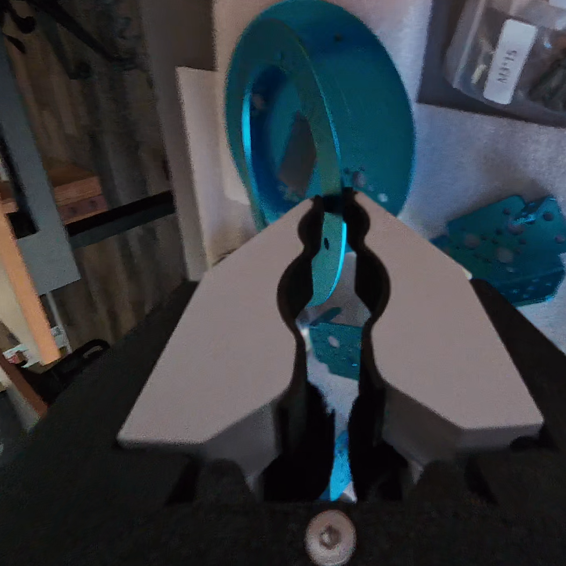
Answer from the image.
Report the depth value at pixel (167, 211). Reply in plain English. Answer: 150.3 centimeters or so.
Which one's further back, pixel (144, 250) or pixel (1, 144)? Reply in plain English. Answer: That's pixel (144, 250).
Compare pixel (46, 19) with pixel (420, 31): which one is closer to the camera? Reply in plain English. Answer: That would be pixel (420, 31).
Does pixel (271, 443) lie farther from the camera than pixel (262, 93)? (yes/no) Answer: no
Estimate the true distance between pixel (262, 93) and pixel (144, 250). Reply in plain English. Answer: Straight line: 222.9 centimeters.
